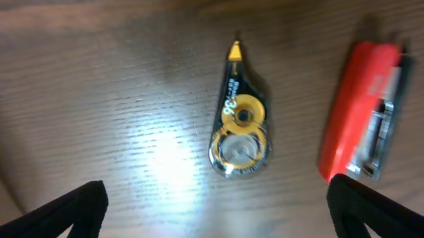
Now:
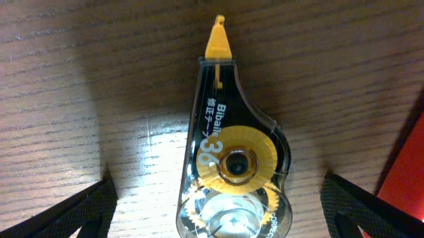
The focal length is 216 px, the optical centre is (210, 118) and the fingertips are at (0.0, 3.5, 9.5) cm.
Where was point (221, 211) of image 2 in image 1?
[234, 146]
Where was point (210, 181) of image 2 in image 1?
[228, 125]
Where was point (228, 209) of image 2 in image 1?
[237, 144]
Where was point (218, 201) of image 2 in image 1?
[233, 139]
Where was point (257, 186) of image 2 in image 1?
[253, 129]
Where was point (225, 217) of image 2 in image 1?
[236, 149]
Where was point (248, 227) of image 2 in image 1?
[248, 155]
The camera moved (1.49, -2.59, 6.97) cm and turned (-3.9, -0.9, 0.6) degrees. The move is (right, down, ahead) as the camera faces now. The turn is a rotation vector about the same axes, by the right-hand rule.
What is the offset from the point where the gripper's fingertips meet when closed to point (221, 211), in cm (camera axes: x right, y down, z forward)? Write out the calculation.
Same point in image 1: (234, 146)
Lens distortion: small
Corrected for the turn = (234, 146) rotated by (3.9, 0.9, -0.6) degrees = (237, 131)
Parallax in y = 131 - 211 = -80 px
Pixels from centre = 131 - 118 = 13 px
Depth = (focal length · move down - pixels from centre · move ahead) / parallax = (216 · (-2.59) - 13 · 6.97) / (-80) = (-559.44 - 90.61) / (-80) = -650.05 / (-80) = 8.1 cm
Right of the camera = (x - centre x) · depth / focal length = (221 - 210) · 8.1 / 216 = 0.4 cm
Down from the camera = (y - centre y) · depth / focal length = (211 - 118) · 8.1 / 216 = 3.5 cm
From the fingertips = (right, down, depth) - fingertips = (0.4, 3.5, 8.1) - (0.0, 3.5, 9.5) = (0.4, 0.0, -1.4) cm
Would the fingertips close on that exact spot? yes
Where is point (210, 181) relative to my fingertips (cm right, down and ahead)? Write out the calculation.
Same point in image 1: (228, 125)
Lens distortion: small
Corrected for the turn = (228, 125) rotated by (3.9, 0.9, -0.6) degrees = (231, 110)
Parallax in y = 110 - 181 = -71 px
Pixels from centre = 110 - 118 = -8 px
Depth = (focal length · move down - pixels from centre · move ahead) / parallax = (216 · (-2.59) - (-8) · 6.97) / (-71) = (-559.44 - (-55.76)) / (-71) = -503.68 / (-71) = 7.1 cm
Right of the camera = (x - centre x) · depth / focal length = (210 - 210) · 7.1 / 216 = 0.0 cm
Down from the camera = (y - centre y) · depth / focal length = (181 - 118) · 7.1 / 216 = 2.1 cm
From the fingertips = (right, down, depth) - fingertips = (0.0, 2.1, 7.1) - (0.0, 3.5, 9.5) = (0.0, -1.4, -2.4) cm
Would the fingertips close on that exact spot? no
